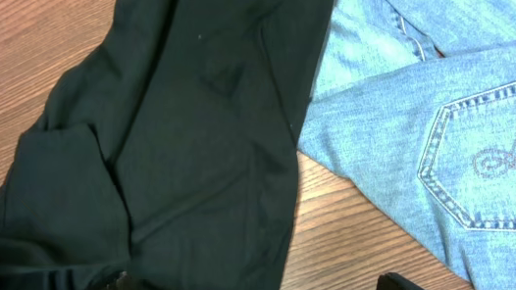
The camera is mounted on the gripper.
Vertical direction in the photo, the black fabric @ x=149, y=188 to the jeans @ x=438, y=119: up.
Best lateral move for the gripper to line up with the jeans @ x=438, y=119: right.
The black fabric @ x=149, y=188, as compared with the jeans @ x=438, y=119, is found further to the left in the image.
